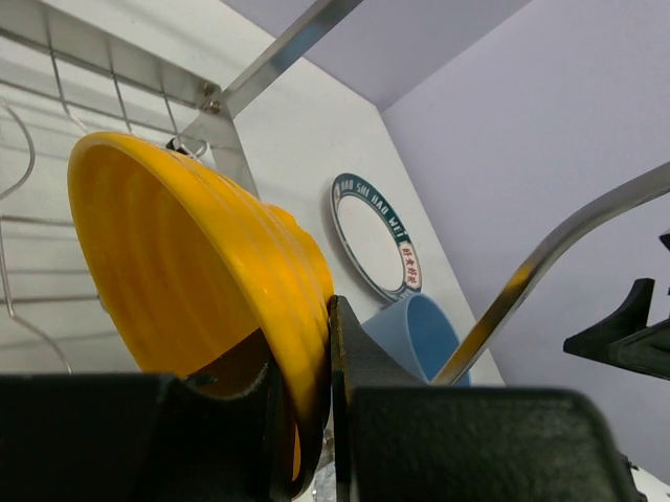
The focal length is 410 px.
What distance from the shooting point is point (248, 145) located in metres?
0.458

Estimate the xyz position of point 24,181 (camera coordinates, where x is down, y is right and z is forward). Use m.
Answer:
(-0.043, -0.185, 0.243)

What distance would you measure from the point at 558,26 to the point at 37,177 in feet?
2.948

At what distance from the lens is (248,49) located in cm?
56.9

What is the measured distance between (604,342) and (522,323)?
38.2 cm

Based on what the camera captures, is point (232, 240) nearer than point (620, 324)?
Yes

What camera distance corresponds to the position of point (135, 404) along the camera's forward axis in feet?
0.111

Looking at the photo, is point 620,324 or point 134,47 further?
point 620,324

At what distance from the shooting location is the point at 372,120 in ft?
2.831

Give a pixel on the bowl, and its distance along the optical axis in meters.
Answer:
(200,271), 0.178 meters

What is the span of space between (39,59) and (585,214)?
33.5 cm

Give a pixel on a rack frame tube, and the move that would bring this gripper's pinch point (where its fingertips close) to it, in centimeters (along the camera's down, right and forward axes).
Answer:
(555, 251), offset (-1.9, 11.0, 4.1)

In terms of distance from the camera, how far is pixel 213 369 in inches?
3.26

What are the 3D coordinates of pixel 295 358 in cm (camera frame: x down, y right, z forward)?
(2.4, -0.9, 9.4)

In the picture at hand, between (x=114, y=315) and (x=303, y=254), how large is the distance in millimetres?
96

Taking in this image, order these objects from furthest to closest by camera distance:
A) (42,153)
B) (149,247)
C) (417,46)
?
(417,46), (42,153), (149,247)

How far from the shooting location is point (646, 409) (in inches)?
26.83

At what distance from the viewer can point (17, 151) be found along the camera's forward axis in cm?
24.9

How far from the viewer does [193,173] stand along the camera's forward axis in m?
0.104
